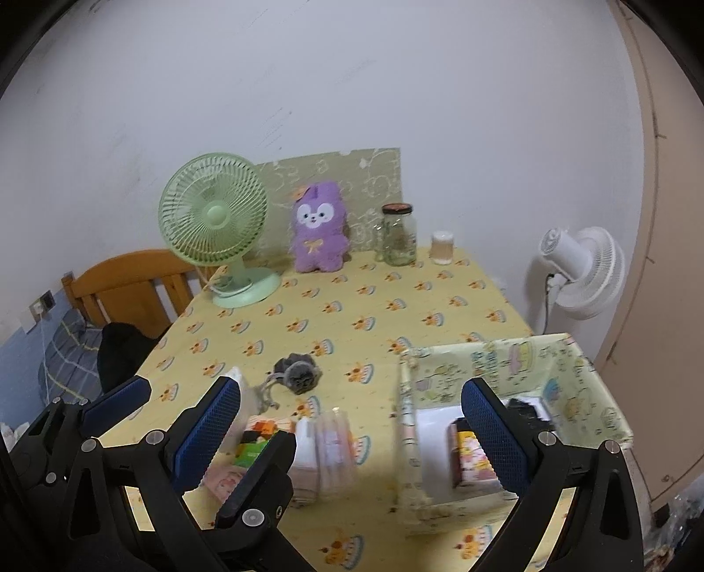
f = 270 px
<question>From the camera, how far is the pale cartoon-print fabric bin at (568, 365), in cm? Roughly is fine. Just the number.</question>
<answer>21</answer>
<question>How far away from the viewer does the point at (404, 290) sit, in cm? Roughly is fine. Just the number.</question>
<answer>53</answer>
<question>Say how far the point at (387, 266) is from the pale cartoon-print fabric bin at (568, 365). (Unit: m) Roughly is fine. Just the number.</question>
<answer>0.47</answer>
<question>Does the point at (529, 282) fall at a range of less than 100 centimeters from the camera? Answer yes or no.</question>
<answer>Yes.</answer>
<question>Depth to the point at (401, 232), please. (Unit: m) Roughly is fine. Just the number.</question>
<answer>0.59</answer>
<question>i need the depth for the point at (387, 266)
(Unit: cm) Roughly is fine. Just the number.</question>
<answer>64</answer>
